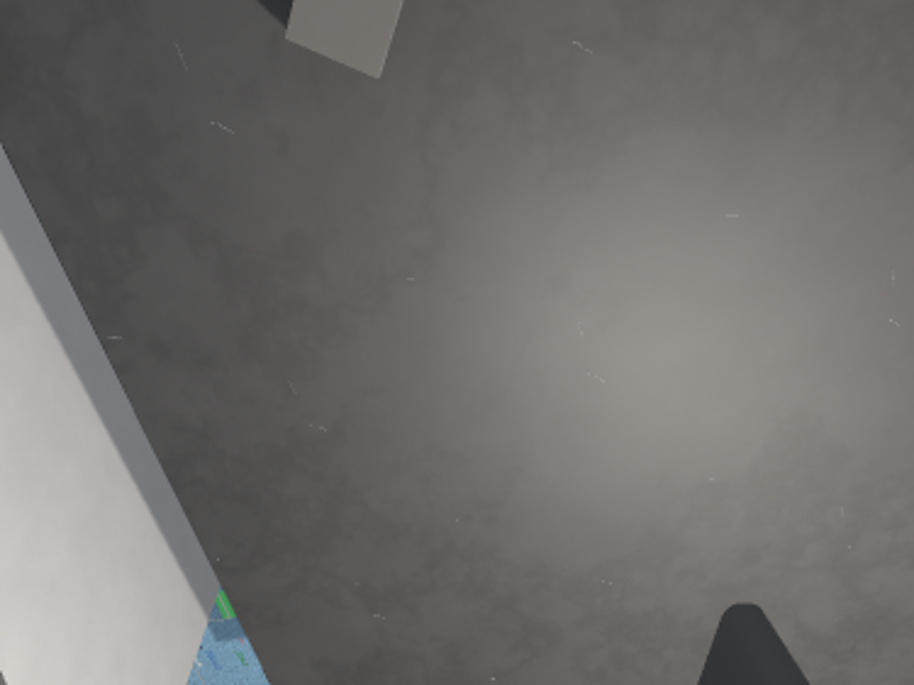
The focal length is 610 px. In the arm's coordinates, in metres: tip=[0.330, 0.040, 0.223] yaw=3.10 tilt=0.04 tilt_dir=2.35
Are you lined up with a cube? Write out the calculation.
Cube: pixel (349, 8)
Going straight down, the gripper lands at: (389, 215)
Error right in the picture ≈ -0.015 m
Error up in the picture ≈ 0.096 m
Picture right, in the arm's axes = (cos(yaw), sin(yaw)) = (cos(3.10), sin(3.10)) = (-0.999, 0.042)
Picture up, in the arm's axes = (-sin(yaw), cos(yaw)) = (-0.042, -0.999)
Move = error right × picture right + error up × picture up = -0.015 × (-0.999, 0.042) + 0.096 × (-0.042, -0.999) = (0.011, -0.097) m
Target = tip + move = (0.330, 0.040) + (0.011, -0.097) = (0.341, -0.057) m
Distance to move = √(0.011² + (-0.097)²) = 0.098 m
Lined up (within 0.02 m)? 0.098 ≥ 0.02, so no
